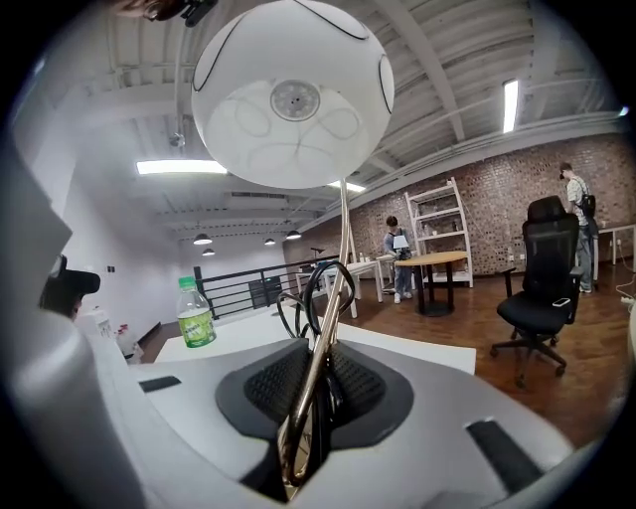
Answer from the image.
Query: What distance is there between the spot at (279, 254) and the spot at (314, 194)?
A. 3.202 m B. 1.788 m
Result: A
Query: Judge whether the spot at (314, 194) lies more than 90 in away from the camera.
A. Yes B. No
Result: A
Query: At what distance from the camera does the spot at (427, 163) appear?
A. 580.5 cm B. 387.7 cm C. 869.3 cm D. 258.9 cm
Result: D
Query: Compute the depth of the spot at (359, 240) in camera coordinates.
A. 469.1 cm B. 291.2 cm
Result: A
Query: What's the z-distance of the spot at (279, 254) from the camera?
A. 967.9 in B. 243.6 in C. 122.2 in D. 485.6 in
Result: B
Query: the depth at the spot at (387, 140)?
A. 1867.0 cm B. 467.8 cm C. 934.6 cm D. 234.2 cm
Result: D
